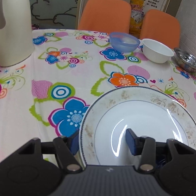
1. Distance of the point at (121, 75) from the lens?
29.1 centimeters.
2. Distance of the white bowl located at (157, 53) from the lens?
31.5 centimeters.
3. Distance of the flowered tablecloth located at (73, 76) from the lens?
26.6 centimeters.
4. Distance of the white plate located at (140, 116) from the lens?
17.4 centimeters.
